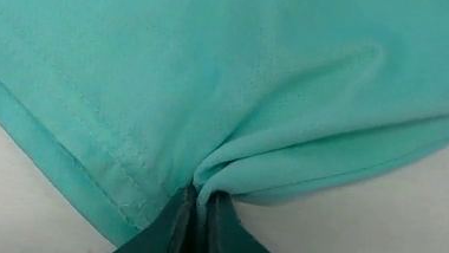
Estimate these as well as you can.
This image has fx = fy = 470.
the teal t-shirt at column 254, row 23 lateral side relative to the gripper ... right
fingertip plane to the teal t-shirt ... 4 centimeters
